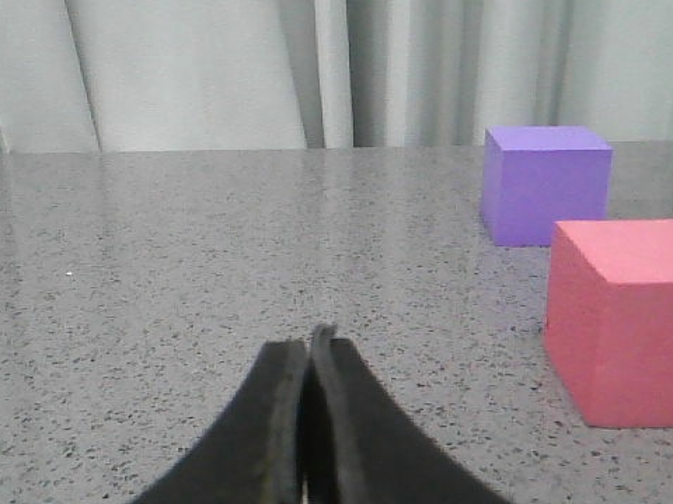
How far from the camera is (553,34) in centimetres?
65.2

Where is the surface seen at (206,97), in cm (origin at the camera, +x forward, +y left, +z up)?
(63.2, 12.1, 14.4)

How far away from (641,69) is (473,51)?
0.148m

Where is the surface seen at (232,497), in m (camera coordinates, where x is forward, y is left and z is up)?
(0.070, 0.010, -0.025)

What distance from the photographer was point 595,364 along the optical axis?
0.833 feet

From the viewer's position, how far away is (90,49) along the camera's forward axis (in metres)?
0.622

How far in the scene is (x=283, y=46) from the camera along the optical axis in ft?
2.042

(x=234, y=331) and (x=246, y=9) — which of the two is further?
(x=246, y=9)

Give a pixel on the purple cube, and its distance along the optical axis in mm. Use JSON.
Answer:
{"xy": [546, 182], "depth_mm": 403}

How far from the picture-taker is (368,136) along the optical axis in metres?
0.677

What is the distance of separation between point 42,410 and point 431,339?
0.552 feet

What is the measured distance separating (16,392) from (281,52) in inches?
16.61

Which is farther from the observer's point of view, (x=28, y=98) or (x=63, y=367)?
(x=28, y=98)

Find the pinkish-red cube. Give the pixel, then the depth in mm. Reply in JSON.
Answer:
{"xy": [654, 321], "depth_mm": 243}

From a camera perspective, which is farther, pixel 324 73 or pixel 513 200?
pixel 324 73

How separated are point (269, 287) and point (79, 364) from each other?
10.8 cm

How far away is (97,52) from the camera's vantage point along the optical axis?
623 millimetres

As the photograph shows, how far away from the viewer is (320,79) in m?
0.634

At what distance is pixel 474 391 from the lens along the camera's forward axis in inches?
11.12
